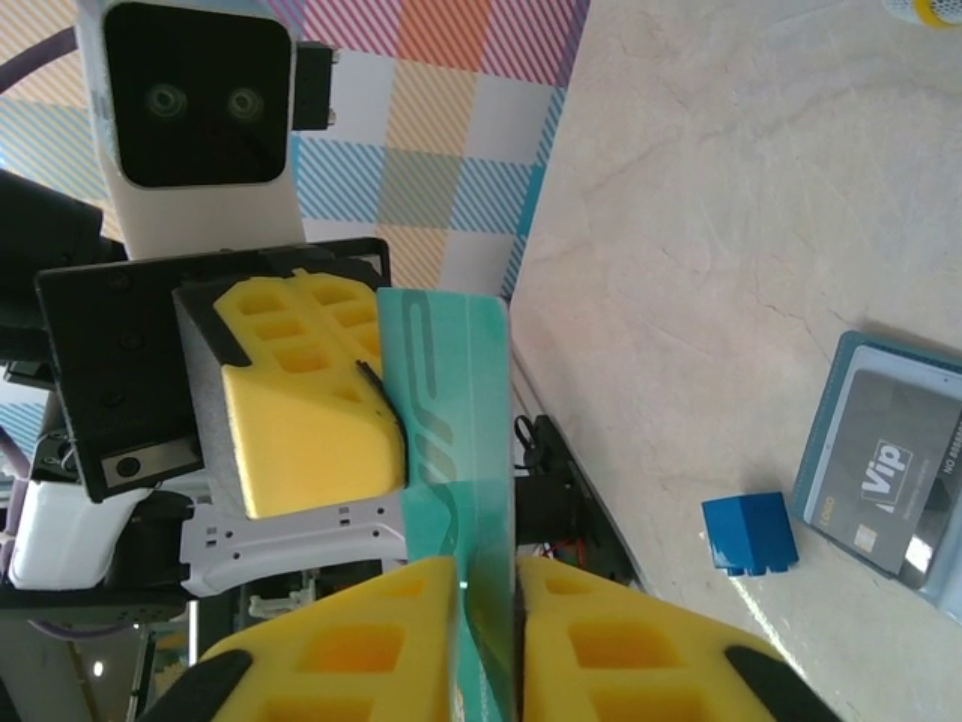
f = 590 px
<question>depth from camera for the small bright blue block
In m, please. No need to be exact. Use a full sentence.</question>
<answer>The depth of the small bright blue block is 0.32 m.</answer>
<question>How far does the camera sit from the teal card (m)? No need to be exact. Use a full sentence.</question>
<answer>The teal card is at a depth of 0.09 m.</answer>
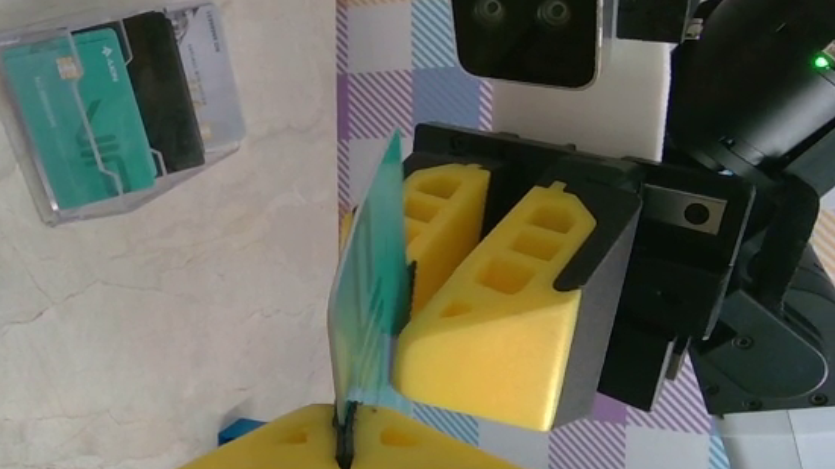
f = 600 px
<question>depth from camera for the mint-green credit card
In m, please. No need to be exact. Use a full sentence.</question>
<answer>The depth of the mint-green credit card is 0.31 m.</answer>
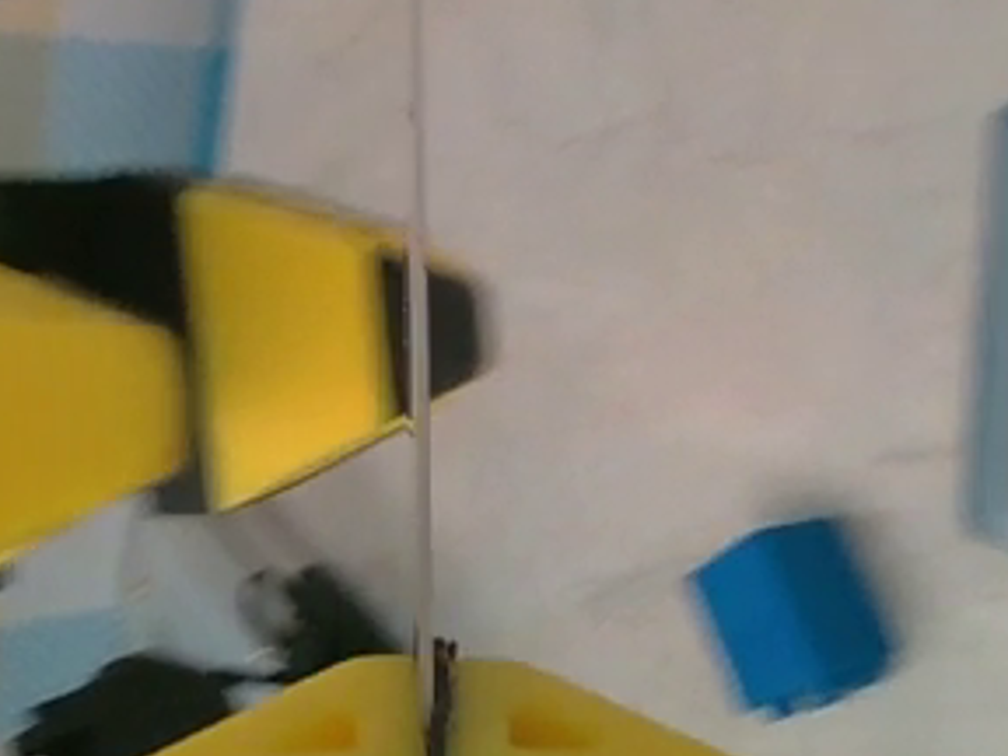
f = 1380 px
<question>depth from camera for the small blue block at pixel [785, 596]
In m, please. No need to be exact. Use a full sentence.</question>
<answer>The depth of the small blue block at pixel [785, 596] is 0.35 m.</answer>
